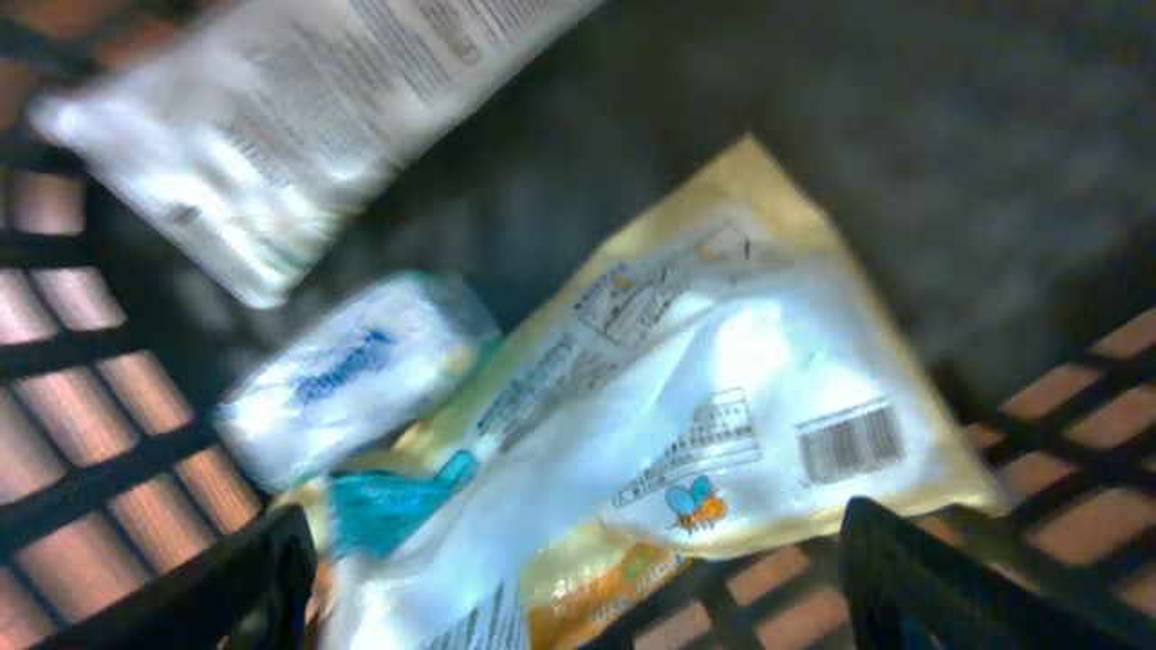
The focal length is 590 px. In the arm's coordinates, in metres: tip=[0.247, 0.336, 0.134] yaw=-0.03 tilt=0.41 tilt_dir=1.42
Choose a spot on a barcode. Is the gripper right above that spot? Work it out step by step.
Barcode: at (849, 441)
Going straight down, the gripper lands at: (559, 409)
Gap right in the image: about 0.079 m
Gap up in the image: about -0.001 m
Image right, in the arm's axes = (cos(yaw), sin(yaw)) = (cos(-0.03), sin(-0.03)) = (1.000, -0.030)
Image up, in the arm's axes = (-sin(yaw), cos(yaw)) = (0.030, 1.000)
Move = gap right * image right + gap up * image up = 0.079 * (1.000, -0.030) + (-0.001) * (0.030, 1.000) = (0.079, -0.003) m
New position = tip + move = (0.247, 0.336) + (0.079, -0.003) = (0.326, 0.333) m
Length of the move = sqrt(0.079^2 + (-0.003)^2) = 0.079 m
Lined up (within 0.02 m)? 0.079 >= 0.02, so no
